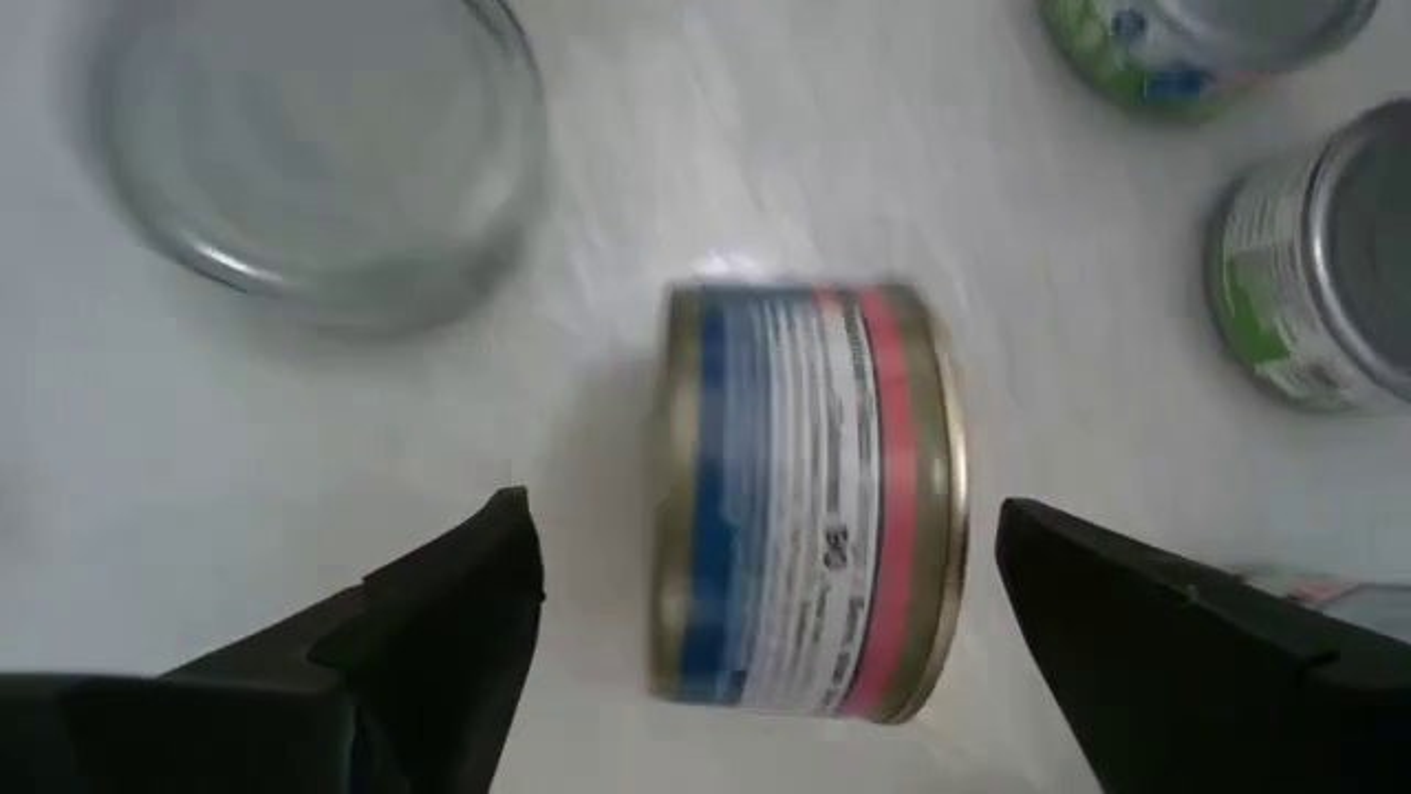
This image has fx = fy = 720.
I'm wondering whether the tipped can is less wide than 3 cm.
a. No b. Yes

a

The tipped can — how long is it?
a. 3.4 cm b. 5.1 cm c. 11.1 cm d. 7.5 cm

d

From the camera, how far is the tipped can?
a. 5.5 cm b. 22.1 cm c. 11.1 cm

c

